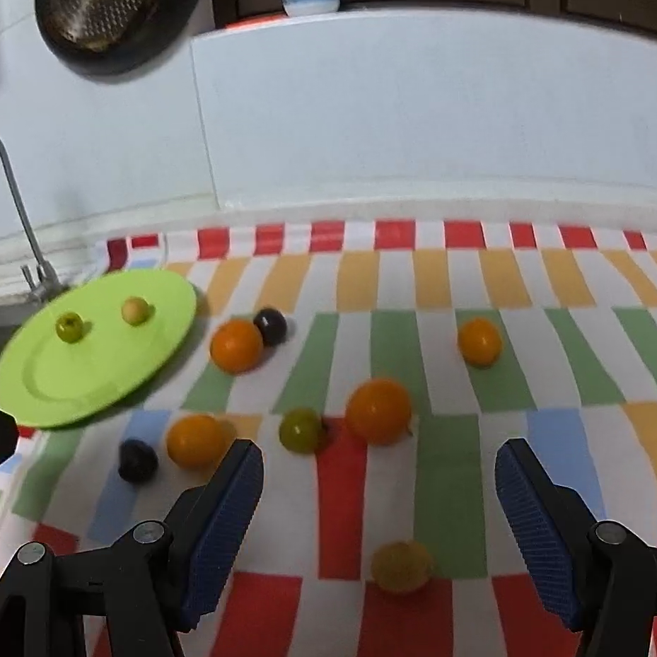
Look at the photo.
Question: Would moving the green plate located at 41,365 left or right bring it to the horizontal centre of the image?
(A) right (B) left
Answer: (A)

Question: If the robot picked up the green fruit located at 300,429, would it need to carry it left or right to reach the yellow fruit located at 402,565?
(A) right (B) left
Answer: (A)

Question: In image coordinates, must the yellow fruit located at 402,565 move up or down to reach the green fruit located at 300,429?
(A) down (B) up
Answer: (B)

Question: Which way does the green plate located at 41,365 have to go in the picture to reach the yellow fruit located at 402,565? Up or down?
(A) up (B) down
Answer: (B)

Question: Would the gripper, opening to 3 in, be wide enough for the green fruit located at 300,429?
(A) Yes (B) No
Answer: (A)

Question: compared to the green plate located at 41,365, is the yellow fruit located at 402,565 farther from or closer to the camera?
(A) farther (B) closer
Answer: (B)

